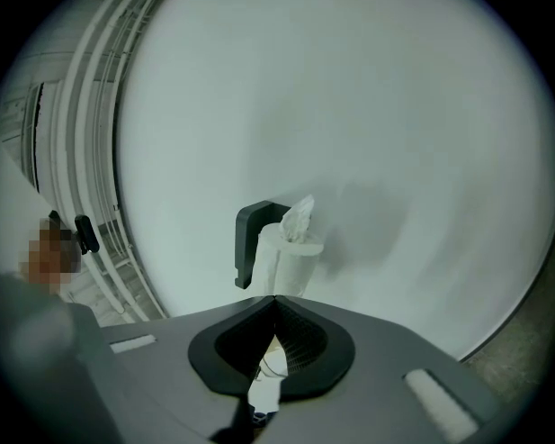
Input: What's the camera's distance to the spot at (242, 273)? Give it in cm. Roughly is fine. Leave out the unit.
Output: 24
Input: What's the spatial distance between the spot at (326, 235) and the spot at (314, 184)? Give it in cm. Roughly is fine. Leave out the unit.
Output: 9
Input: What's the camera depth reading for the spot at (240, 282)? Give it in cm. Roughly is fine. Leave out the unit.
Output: 24
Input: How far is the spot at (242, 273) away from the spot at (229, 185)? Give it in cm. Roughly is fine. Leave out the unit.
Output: 17
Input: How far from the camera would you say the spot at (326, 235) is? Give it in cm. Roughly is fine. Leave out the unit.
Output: 24
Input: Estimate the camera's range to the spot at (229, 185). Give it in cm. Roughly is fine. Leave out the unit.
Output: 27
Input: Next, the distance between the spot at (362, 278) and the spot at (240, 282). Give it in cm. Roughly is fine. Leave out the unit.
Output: 25
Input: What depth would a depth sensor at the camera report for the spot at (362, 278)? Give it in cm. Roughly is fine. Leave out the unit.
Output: 25
